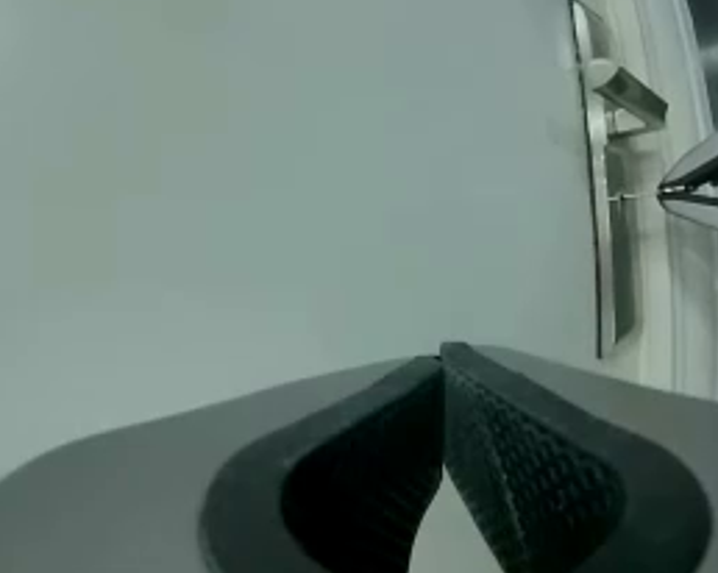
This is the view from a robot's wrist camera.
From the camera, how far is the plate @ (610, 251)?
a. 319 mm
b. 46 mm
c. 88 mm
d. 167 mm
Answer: a. 319 mm
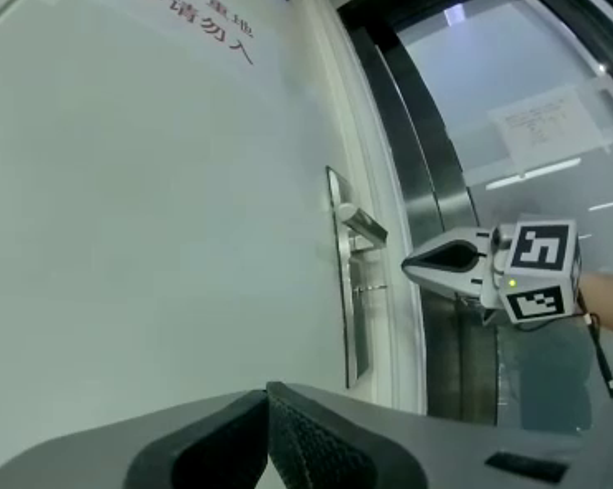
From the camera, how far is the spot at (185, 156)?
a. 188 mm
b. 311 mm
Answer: a. 188 mm
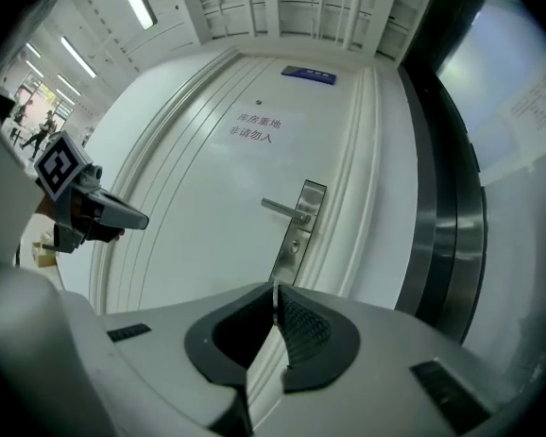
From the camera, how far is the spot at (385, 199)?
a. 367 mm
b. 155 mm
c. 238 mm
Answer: a. 367 mm
